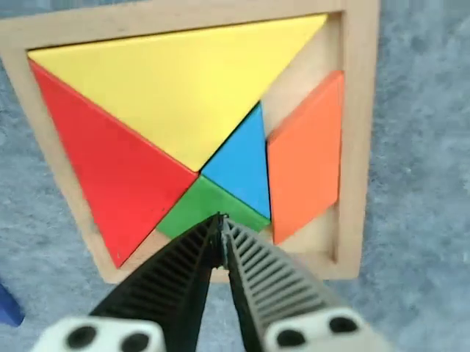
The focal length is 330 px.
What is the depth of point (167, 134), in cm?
11.8
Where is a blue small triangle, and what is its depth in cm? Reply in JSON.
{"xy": [239, 169], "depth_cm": 12.3}
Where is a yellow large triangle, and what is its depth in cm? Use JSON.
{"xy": [183, 88], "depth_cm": 10.9}
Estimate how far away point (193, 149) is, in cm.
12.0
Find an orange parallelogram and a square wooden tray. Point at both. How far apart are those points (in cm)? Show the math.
Orange parallelogram: at (304, 161), depth ≈ 12.1 cm
Square wooden tray: at (359, 147), depth ≈ 11.8 cm
Offset in the image plane ≈ 1.9 cm
Depth offset = 12.1 - 11.8 = 0.3 cm
Total distance = √(offset in the image plane² + depth offset²) = √(1.9² + 0.3²) = 1.9 cm
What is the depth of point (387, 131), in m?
0.12
